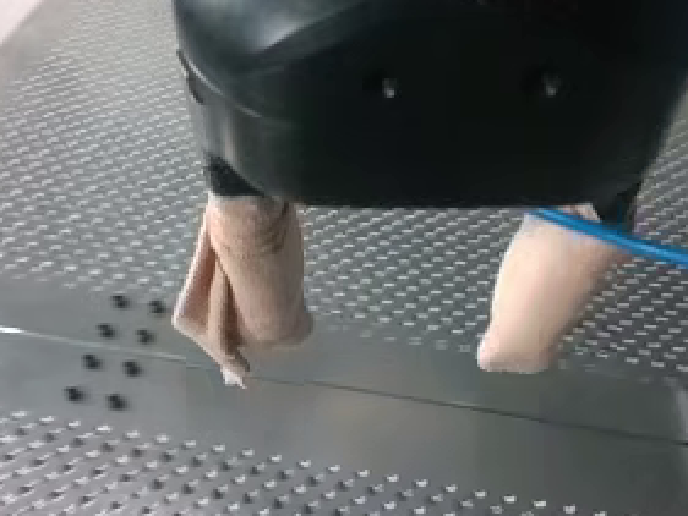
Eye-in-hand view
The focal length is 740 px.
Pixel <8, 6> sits 0.937 m from the camera.
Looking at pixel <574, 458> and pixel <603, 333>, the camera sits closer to pixel <574, 458>.
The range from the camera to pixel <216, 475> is 0.493 m.
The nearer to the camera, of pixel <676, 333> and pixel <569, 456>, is pixel <569, 456>.
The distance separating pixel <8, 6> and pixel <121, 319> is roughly 0.559 m.
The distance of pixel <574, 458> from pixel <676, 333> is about 0.166 m.
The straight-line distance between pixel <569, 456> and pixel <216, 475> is 0.245 m.
